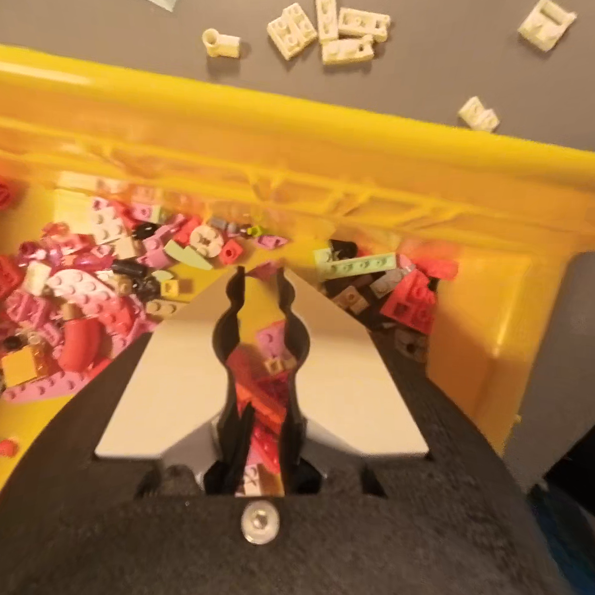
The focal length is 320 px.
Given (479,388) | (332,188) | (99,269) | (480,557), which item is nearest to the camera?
(480,557)

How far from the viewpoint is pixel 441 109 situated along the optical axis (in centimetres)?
15.9

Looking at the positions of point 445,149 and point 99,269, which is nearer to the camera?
point 445,149

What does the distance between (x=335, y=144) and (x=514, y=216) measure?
52 millimetres

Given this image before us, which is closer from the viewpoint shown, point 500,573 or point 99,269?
point 500,573

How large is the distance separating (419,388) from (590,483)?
0.363 m

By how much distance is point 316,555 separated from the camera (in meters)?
0.046

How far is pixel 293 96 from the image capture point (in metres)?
0.155

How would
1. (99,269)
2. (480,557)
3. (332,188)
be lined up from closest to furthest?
(480,557) → (332,188) → (99,269)

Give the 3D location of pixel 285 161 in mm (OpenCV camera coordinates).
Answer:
(-3, -31, 74)

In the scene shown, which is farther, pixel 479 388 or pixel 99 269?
pixel 99 269

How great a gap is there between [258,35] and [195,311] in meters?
0.137

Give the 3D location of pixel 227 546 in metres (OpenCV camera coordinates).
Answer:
(-0.011, 0.037, 0.046)

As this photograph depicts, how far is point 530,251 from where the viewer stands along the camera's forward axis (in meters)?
0.115

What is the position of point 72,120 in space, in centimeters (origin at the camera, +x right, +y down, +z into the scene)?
(-5.2, -4.0, 6.9)

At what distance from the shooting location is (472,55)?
157 mm

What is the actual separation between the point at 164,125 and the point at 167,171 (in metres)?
0.033

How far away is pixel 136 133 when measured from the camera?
70 millimetres

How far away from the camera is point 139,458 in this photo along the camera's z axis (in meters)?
0.059

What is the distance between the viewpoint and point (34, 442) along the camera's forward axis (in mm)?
59

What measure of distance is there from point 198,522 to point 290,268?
123mm

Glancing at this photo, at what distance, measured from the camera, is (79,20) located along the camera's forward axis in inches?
5.71

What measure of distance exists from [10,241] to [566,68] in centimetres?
27.9
